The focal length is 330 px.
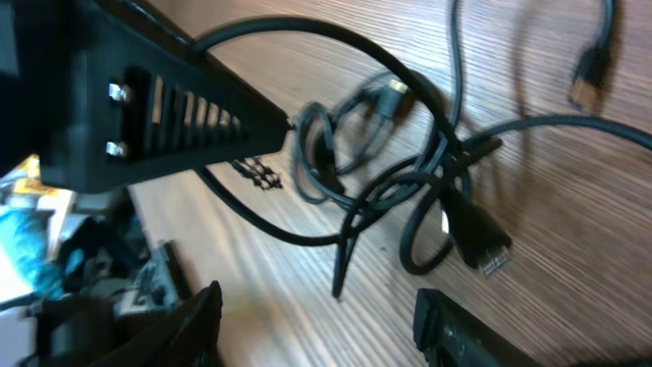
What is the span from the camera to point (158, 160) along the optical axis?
123 millimetres

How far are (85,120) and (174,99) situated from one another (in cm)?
2.8

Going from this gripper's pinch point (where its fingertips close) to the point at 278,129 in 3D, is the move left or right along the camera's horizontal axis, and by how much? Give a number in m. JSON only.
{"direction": "left", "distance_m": 0.018}

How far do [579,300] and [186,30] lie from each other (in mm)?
654

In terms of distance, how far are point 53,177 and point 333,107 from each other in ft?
0.74

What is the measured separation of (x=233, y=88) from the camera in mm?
121

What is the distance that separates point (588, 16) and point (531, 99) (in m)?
0.05

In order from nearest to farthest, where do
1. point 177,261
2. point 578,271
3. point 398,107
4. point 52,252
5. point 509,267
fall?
point 578,271 < point 509,267 < point 398,107 < point 177,261 < point 52,252

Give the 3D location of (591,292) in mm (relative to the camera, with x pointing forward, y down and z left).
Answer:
(161, 54, -132)

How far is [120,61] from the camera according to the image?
101mm

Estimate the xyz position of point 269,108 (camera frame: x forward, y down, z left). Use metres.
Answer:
(0.132, -0.029, 0.021)

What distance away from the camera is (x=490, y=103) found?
207 millimetres

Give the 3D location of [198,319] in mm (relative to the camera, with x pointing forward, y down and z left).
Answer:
(78, 32, 30)

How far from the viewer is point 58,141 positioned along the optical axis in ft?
0.35

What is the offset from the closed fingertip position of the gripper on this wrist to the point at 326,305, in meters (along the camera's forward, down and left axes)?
(0.180, 0.067, -0.003)

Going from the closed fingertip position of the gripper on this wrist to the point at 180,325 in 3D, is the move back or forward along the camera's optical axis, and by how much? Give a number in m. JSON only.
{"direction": "back", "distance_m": 0.025}

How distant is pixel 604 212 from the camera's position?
16.2cm

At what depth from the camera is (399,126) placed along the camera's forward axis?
25.0 centimetres

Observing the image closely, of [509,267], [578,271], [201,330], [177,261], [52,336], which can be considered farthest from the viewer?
[177,261]

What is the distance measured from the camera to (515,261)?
0.18 metres

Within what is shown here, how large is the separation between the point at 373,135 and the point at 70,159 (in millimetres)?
203

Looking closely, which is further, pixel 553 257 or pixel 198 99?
pixel 553 257

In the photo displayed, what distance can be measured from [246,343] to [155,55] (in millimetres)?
318

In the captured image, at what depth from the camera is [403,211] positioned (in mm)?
238

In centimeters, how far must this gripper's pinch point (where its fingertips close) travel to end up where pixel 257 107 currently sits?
7.7

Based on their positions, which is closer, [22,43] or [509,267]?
[22,43]

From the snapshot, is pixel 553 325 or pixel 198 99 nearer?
pixel 198 99
